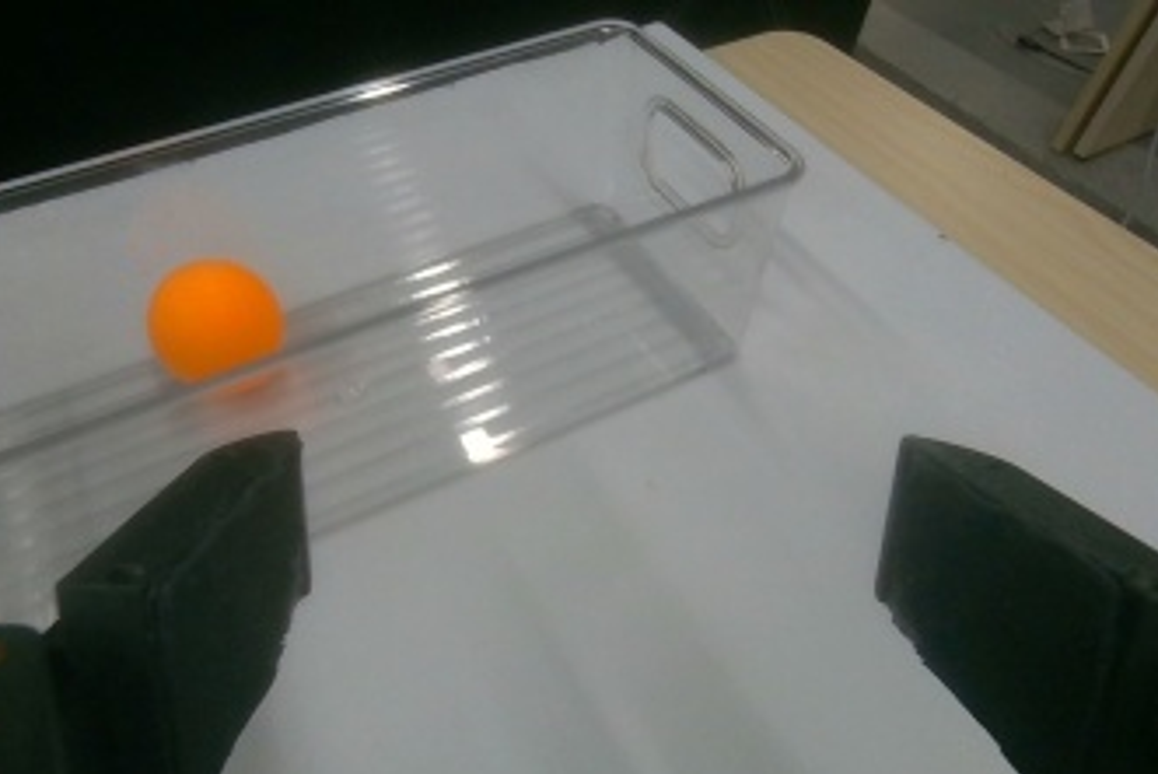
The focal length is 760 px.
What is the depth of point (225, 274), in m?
0.231
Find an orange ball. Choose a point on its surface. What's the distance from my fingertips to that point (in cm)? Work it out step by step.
Where the fingertips would meet: pixel (583, 464), depth: about 11.2 cm
Orange ball: pixel (215, 316), depth: about 22.5 cm
Forward = object depth - fingertip depth = 22.5 - 11.2 = 11.3 cm
Right of the fingertips: about -10.0 cm
Down from the fingertips: about -3.7 cm
Total distance = sqrt(forward^2 + right^2 + down^2) = sqrt(11.3^2 + (-10.0)^2 + (-3.7)^2) = 15.5 cm
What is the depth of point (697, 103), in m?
0.235
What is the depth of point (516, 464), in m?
0.235
